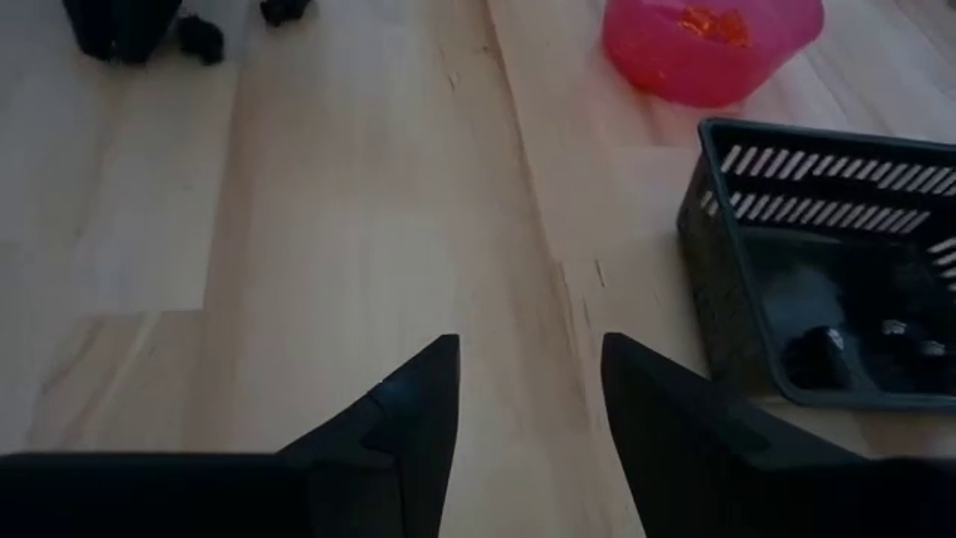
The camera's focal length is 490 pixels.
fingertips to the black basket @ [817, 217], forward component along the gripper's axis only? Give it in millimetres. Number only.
126
